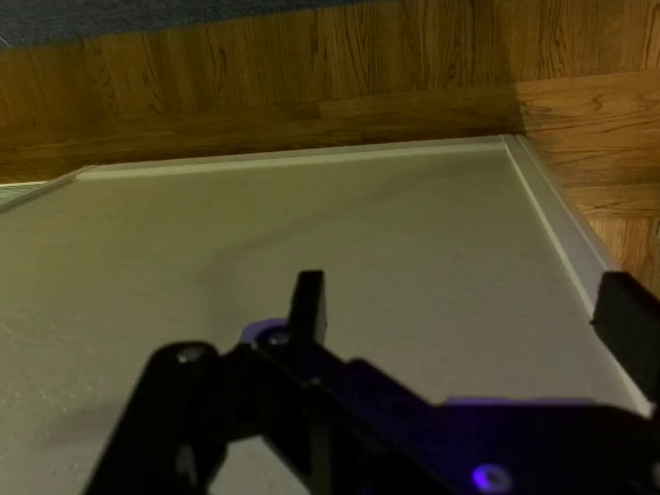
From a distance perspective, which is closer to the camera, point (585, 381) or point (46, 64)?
point (585, 381)

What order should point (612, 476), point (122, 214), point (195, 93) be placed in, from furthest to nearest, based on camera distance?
point (195, 93)
point (122, 214)
point (612, 476)

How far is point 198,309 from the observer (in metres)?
0.709

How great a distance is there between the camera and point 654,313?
0.124 m

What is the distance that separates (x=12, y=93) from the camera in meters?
1.742

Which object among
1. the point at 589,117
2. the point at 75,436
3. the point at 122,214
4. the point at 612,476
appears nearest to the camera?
the point at 612,476

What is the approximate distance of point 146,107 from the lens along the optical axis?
1.652 m

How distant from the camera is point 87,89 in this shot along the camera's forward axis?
5.486ft

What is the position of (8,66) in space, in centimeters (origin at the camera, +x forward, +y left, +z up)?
(170.4, 102.3, 58.0)

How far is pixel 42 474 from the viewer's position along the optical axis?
0.463 meters

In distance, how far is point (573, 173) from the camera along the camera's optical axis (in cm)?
141.9

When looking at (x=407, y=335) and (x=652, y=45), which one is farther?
(x=652, y=45)

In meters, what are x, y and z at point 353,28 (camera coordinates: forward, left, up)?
(1.399, -0.067, 0.607)

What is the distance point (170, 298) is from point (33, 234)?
1.952 ft

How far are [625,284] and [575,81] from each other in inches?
54.76

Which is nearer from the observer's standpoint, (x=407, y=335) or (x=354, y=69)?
(x=407, y=335)

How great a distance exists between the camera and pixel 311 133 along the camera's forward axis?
5.101ft

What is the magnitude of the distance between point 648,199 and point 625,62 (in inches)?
15.60

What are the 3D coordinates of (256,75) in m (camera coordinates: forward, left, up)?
(1.524, 0.217, 0.510)

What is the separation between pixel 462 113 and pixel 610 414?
1434mm

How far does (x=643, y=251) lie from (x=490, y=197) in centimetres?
81.7

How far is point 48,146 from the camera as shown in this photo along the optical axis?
179.4cm

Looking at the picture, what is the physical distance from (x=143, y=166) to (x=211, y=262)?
3.041 ft
